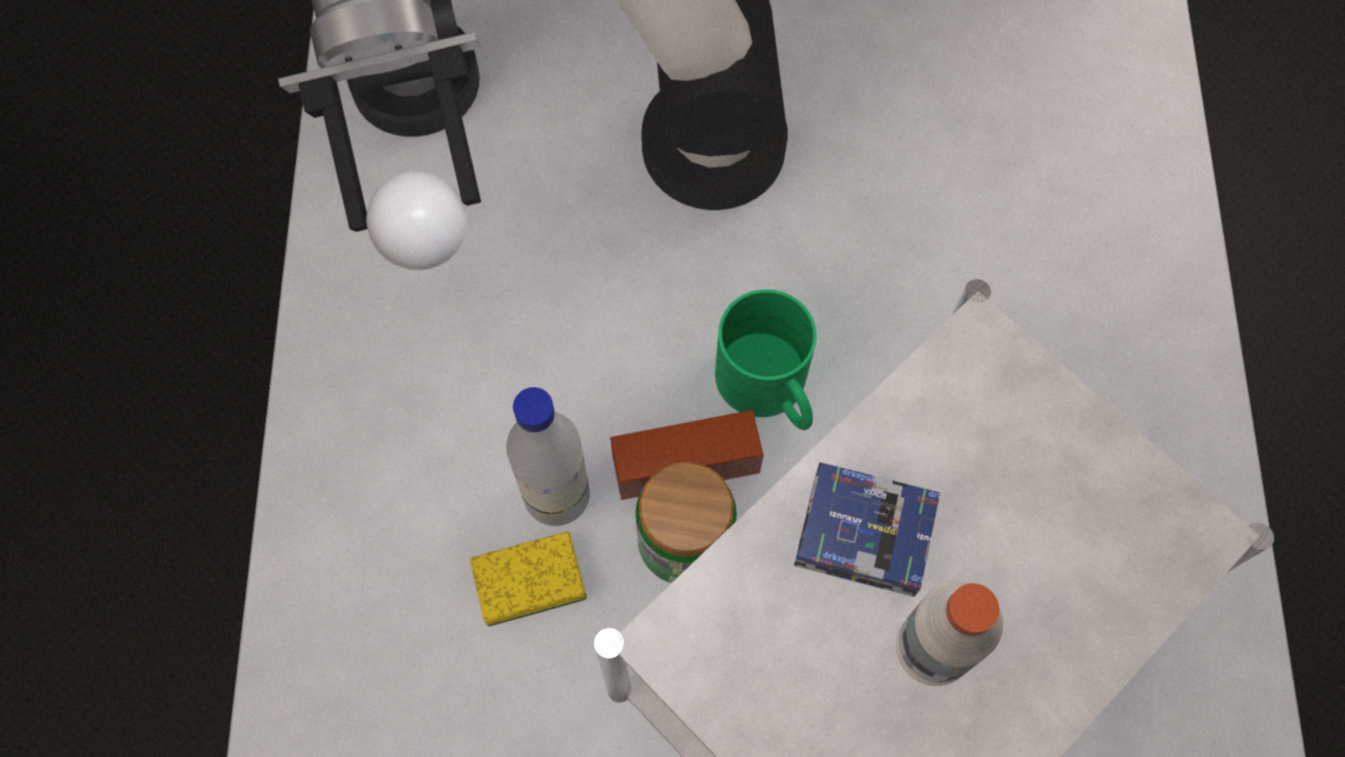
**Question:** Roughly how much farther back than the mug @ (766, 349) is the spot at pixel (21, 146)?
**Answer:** 0.90 meters

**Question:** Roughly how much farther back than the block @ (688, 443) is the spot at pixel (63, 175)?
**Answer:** 0.97 meters

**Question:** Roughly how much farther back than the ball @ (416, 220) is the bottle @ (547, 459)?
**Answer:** 0.18 meters

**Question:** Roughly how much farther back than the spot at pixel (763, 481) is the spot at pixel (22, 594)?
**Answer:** 0.68 meters

